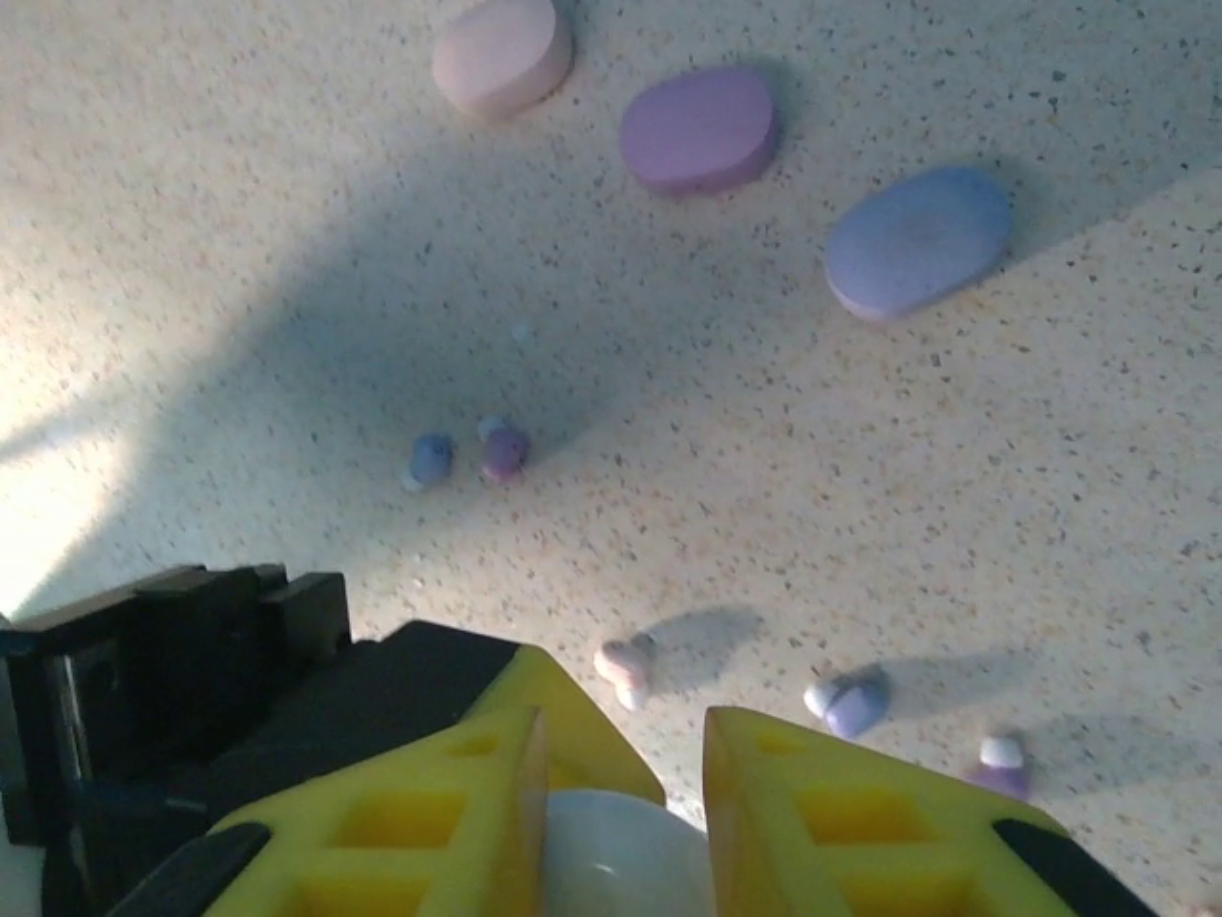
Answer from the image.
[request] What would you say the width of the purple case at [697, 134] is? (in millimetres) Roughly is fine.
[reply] 59 millimeters
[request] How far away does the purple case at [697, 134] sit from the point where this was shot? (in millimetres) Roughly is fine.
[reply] 275 millimeters
